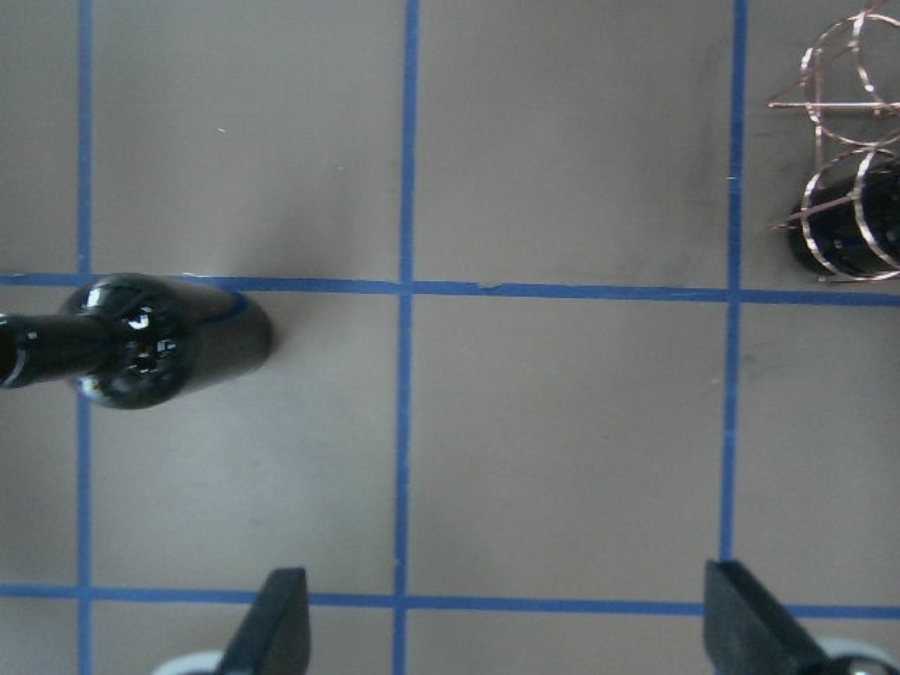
Aligning with the bottle near x=135, y=341. Lateral correction? Vertical correction?
Options: 16.6 centimetres to the right / 4.3 centimetres down | 16.6 centimetres to the left / 4.3 centimetres up | 16.6 centimetres to the left / 4.3 centimetres down | 16.6 centimetres to the right / 4.3 centimetres up
=> 16.6 centimetres to the left / 4.3 centimetres up
In the direction the gripper is pointing, how far off is the bottle near x=135, y=341?
Options: 10.5 centimetres | 16.0 centimetres | 24.2 centimetres
=> 16.0 centimetres
